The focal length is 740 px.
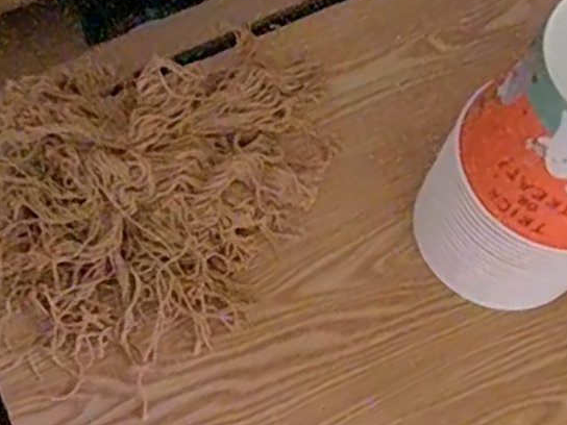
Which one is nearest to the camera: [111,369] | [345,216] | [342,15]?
[111,369]

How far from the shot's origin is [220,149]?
69.8 cm

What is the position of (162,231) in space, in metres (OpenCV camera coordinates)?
(-0.109, 0.017, 0.663)

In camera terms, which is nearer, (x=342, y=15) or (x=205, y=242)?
(x=205, y=242)

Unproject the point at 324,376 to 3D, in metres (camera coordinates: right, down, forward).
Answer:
(0.036, 0.146, 0.665)

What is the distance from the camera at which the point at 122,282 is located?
658 mm

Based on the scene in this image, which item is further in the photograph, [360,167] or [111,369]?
[360,167]

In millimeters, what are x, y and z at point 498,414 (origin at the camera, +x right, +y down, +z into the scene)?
(187, 176, 662)

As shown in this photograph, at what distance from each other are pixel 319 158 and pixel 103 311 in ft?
0.835

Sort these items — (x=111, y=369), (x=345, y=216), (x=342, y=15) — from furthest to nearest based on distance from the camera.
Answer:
(x=342, y=15) > (x=345, y=216) > (x=111, y=369)

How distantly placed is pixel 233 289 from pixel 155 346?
87 millimetres

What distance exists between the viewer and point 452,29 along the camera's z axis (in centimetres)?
83.0

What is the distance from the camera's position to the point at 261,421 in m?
0.644

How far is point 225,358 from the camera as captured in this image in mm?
659

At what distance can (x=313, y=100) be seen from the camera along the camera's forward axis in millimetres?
760

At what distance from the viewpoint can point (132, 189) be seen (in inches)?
25.91

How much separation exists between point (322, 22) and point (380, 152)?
16.5 cm

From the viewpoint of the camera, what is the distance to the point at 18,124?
2.285ft

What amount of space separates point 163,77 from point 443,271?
1.042ft

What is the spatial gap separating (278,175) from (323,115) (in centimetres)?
8.7

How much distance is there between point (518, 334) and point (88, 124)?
43.8 centimetres

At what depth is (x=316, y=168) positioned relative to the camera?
0.730m
